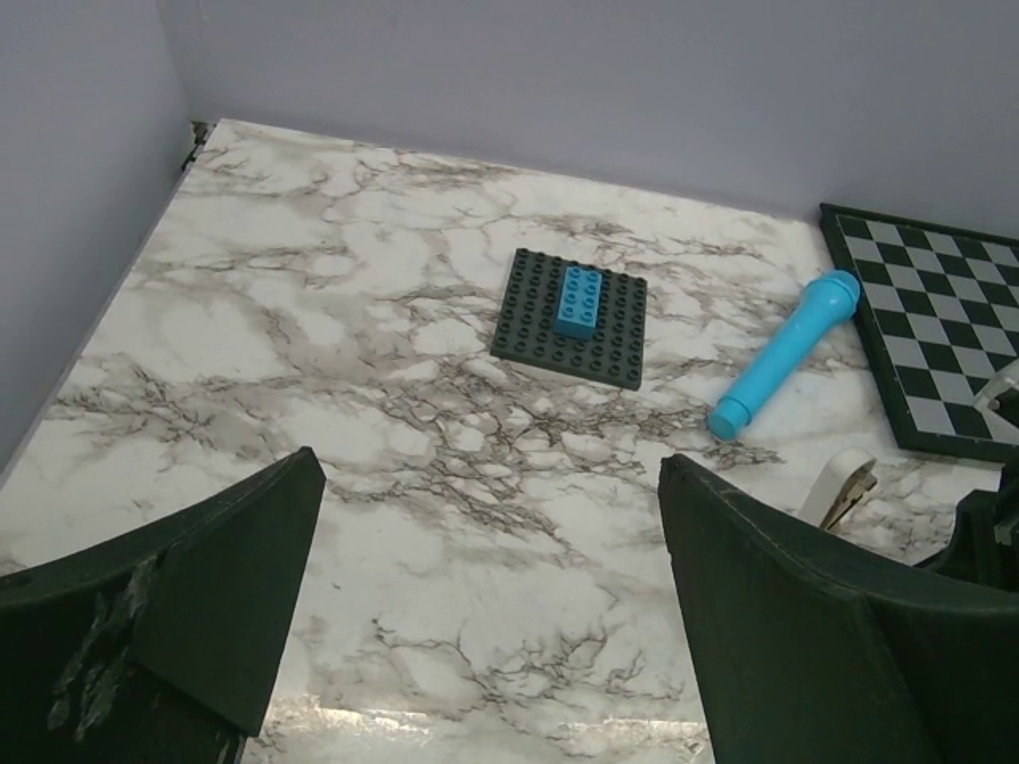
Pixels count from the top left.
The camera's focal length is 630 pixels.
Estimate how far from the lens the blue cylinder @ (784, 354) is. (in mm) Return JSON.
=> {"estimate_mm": 532}
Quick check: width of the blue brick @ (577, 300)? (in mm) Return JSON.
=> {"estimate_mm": 34}
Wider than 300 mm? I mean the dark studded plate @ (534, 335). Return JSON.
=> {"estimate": false}
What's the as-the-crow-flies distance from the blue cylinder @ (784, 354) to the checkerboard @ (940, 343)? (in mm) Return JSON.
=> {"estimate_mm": 188}
